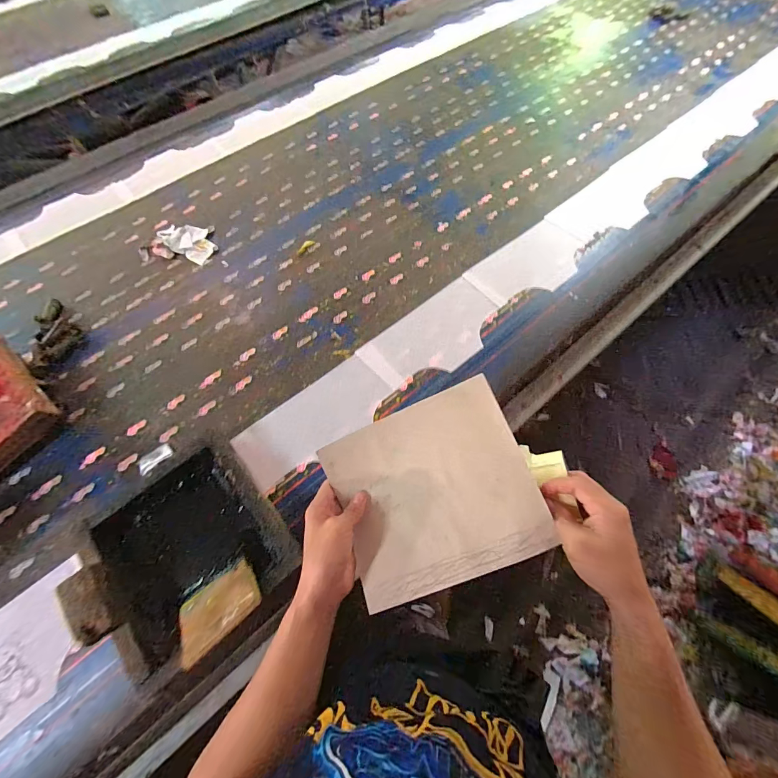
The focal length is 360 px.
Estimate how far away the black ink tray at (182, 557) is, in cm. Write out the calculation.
Edge pixels: (74, 640), (264, 496)
True size ≈ 34.8 cm
Size in the image = √((264 - 74)² + (640 - 496)²) = 238 px
Depth = focal length × true size / size in the image = 360 × 34.8 / 238 = 52.6 cm
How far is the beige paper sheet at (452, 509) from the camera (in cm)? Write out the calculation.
Edge pixels: (356, 575), (547, 504)
True size ≈ 23.5 cm
Size in the image = √((547 - 356)² + (575 - 504)²) = 204 px
Depth = focal length × true size / size in the image = 360 × 23.5 / 204 = 41.5 cm
